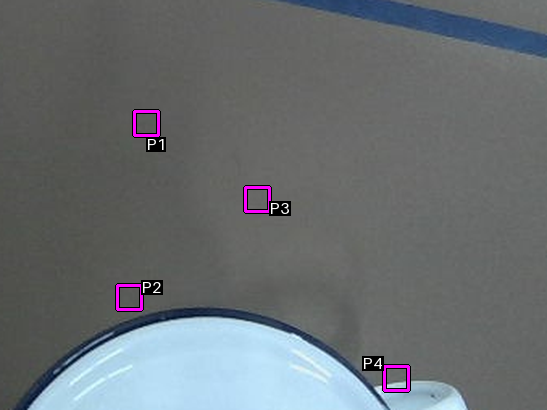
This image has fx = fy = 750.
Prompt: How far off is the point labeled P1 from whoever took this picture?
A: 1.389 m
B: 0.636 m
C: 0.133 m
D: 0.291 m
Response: D

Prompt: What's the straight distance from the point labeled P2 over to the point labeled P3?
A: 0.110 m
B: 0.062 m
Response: B

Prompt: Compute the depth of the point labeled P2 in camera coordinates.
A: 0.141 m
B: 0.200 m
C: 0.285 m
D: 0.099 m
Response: C

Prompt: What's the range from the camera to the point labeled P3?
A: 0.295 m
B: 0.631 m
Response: A

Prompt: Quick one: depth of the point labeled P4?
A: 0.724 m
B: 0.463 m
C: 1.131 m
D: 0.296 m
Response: D

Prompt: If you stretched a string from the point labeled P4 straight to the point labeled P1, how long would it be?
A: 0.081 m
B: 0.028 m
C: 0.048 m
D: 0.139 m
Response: D

